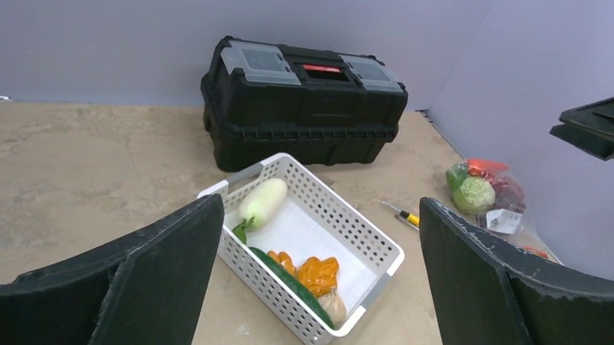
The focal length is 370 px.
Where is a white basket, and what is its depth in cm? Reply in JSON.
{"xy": [317, 228], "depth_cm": 69.8}
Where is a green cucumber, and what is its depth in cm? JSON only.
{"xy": [294, 285], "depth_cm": 53.1}
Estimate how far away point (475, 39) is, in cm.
114.4
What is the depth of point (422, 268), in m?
0.73
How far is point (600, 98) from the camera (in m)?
0.87
